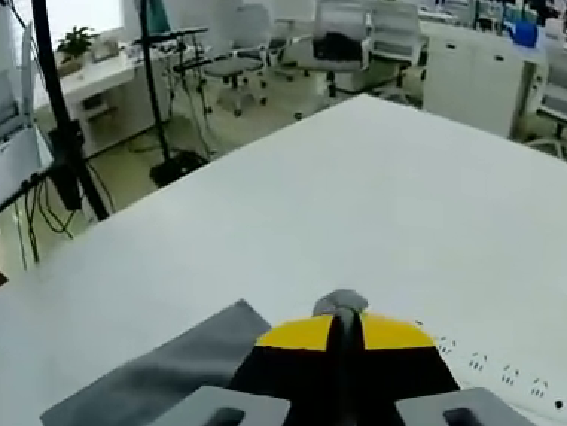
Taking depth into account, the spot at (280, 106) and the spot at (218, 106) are sixty-four centimetres apart.
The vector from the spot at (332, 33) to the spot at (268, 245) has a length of two hundred twenty-seven centimetres.
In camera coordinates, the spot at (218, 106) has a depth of two hundred ninety-five centimetres.
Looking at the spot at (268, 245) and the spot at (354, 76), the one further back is the spot at (354, 76).
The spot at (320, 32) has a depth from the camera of two hundred thirty-five centimetres.
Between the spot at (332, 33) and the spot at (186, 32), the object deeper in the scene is the spot at (332, 33).
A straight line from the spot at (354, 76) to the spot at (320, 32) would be fifty-three centimetres long.
